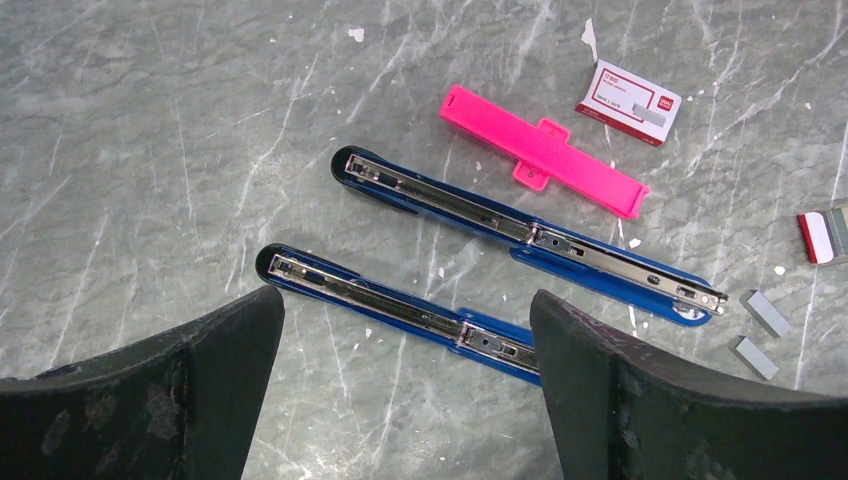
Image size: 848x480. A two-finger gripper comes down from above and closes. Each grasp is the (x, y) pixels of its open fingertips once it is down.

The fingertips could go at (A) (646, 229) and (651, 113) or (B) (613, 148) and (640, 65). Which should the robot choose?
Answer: B

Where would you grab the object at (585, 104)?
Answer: [[610, 140], [640, 70]]

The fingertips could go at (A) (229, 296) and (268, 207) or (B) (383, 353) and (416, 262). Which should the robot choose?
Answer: B

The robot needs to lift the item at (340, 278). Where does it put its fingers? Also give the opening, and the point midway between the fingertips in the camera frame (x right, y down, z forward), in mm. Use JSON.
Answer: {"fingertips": [[390, 340], [414, 278]], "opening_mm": 46, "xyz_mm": [-14, 46, 302]}

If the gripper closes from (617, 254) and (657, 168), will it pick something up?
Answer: No

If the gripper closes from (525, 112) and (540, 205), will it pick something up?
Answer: Yes

